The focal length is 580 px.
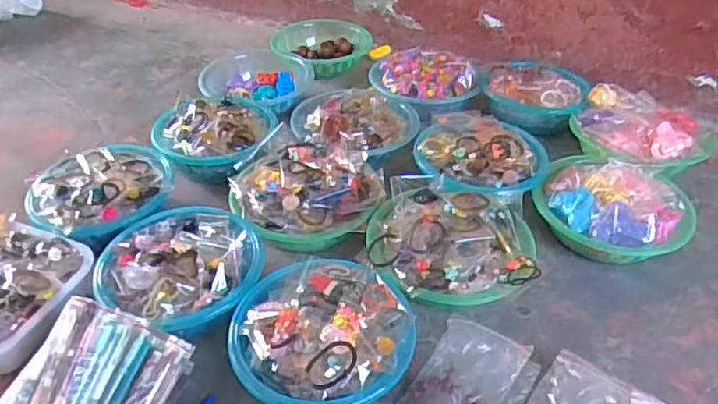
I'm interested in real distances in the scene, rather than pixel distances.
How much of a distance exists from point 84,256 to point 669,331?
0.827m

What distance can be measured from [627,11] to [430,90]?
443 mm

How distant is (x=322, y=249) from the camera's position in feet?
2.841

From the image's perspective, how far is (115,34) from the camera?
154.8 cm

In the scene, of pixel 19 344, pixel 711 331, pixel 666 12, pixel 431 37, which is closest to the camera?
pixel 19 344

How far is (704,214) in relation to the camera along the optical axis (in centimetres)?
101.9

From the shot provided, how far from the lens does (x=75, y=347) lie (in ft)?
2.068

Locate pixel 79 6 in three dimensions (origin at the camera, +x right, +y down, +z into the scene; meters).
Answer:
(-0.847, -0.591, 1.766)

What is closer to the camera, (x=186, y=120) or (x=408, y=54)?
(x=186, y=120)

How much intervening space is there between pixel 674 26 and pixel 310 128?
765 mm

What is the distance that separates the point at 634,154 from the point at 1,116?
4.124 feet

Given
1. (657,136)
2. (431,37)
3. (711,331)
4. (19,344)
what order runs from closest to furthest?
(19,344)
(711,331)
(657,136)
(431,37)

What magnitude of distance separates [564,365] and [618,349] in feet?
0.340

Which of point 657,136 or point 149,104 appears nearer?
point 657,136

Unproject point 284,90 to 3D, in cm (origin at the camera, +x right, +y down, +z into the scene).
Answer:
(-16.0, -24.1, 125.8)

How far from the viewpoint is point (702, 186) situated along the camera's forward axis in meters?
1.083

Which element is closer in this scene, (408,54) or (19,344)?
(19,344)

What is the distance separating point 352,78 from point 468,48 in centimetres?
28.9

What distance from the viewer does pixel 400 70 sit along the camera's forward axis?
1.222m

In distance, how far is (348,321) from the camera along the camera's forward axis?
705 mm

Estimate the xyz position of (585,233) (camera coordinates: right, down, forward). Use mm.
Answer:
(338, 47, 873)

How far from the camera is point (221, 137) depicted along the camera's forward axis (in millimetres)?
1040

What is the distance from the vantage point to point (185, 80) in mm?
1413
